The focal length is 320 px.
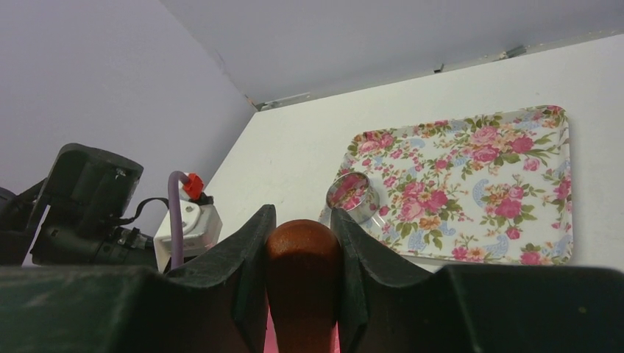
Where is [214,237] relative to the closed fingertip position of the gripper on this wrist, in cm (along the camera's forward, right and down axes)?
(14.5, -8.5, 3.8)

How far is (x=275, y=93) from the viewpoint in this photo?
0.864m

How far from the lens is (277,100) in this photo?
890 mm

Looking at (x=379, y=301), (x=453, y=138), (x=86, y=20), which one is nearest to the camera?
(x=379, y=301)

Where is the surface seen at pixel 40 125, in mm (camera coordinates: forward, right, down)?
(580, -495, -93)

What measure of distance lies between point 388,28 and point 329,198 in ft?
1.109

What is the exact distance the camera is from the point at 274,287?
0.337ft

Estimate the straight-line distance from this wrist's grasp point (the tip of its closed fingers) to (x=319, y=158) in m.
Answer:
0.452

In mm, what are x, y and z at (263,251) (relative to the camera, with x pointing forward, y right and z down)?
(104, -15, 24)

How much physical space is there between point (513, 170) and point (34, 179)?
2.506 ft

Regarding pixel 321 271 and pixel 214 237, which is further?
pixel 214 237

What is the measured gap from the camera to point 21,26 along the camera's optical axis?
0.561 meters

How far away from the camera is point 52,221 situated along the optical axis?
0.945ft

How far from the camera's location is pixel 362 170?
51.0cm

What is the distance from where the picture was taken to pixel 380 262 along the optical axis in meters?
0.082

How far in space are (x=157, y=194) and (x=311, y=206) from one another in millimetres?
418

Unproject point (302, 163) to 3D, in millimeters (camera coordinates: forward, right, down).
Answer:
(617, -14, -24)

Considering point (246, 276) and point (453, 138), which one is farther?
point (453, 138)

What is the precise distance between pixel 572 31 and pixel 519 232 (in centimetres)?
34.3

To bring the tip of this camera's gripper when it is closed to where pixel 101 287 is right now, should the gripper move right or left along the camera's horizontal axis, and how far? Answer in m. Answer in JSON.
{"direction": "left", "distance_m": 0.019}

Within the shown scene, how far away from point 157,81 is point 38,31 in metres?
0.219

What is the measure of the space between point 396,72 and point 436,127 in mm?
228

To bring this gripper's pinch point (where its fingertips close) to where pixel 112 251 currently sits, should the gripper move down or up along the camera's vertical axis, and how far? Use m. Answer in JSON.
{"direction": "down", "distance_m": 0.053}

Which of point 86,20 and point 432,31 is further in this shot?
point 86,20

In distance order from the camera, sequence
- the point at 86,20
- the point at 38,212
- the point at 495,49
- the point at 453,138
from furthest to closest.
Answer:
the point at 86,20 → the point at 495,49 → the point at 453,138 → the point at 38,212

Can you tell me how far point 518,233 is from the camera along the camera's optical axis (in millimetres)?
322

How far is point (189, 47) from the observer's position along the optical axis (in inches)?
31.48
